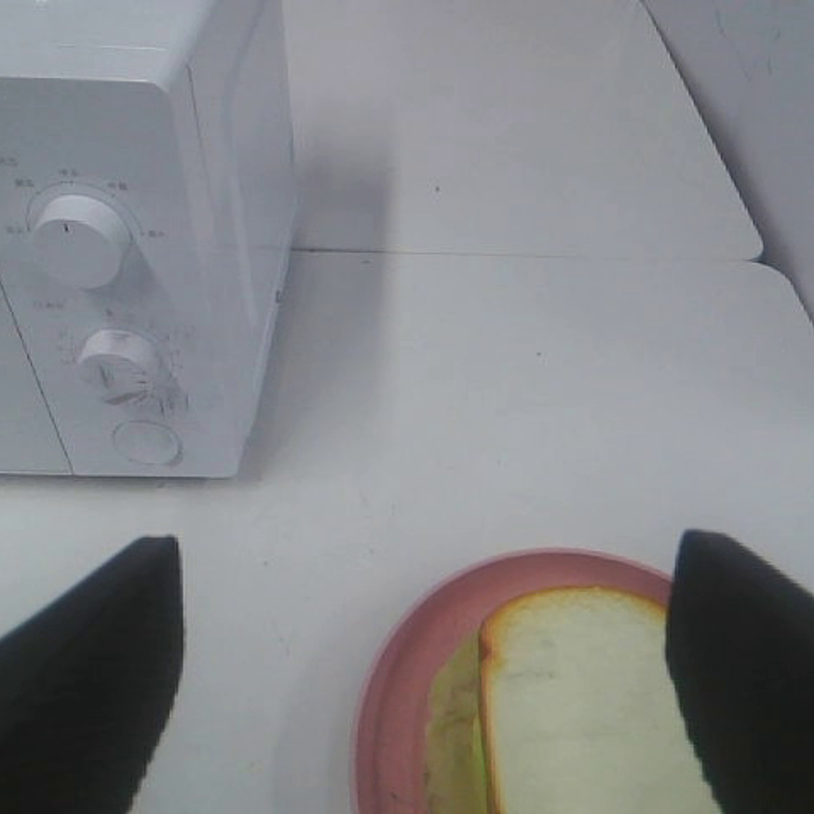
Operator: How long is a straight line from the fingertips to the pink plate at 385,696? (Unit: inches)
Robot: That's about 11.8 in.
